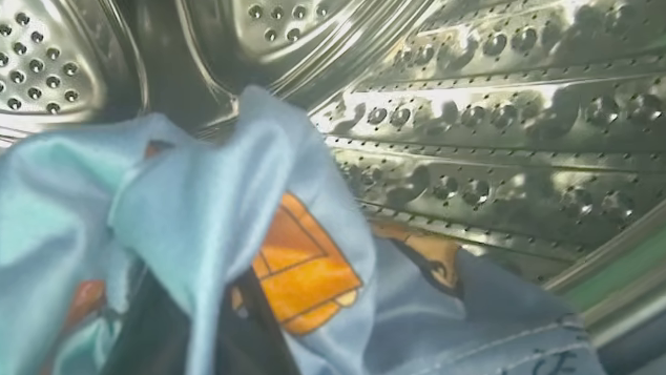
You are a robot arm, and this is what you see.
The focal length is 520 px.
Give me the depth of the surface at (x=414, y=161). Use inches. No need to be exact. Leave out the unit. 13
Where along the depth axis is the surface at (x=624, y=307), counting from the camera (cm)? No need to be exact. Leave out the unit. 13
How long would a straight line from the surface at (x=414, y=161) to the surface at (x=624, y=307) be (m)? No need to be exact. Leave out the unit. 0.20
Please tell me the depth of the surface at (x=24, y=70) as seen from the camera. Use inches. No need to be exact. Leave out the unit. 12
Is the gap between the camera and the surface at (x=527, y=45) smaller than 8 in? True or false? false
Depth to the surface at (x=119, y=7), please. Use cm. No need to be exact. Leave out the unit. 30
